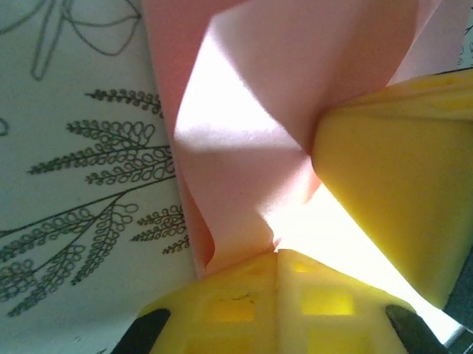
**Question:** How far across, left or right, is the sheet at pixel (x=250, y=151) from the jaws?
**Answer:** 0.6 cm left.

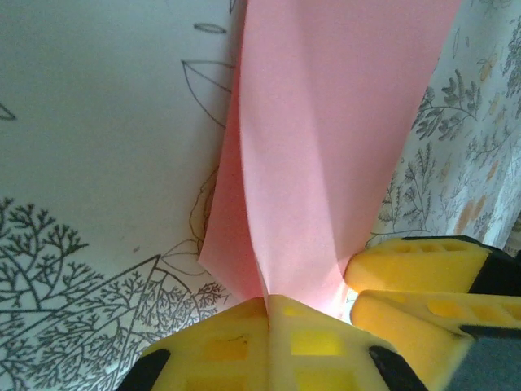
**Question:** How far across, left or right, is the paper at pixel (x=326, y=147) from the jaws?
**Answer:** 1.9 cm right.

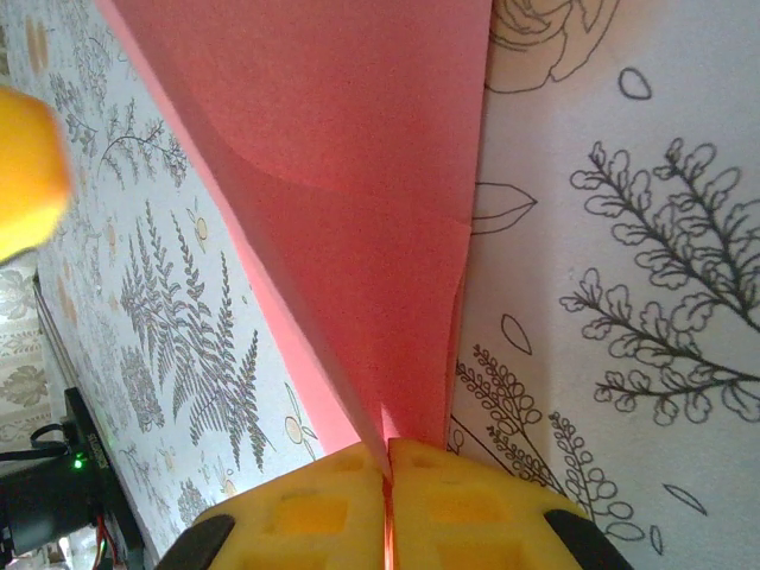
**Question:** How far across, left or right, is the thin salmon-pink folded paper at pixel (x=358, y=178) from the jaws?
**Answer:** 0.6 cm left.

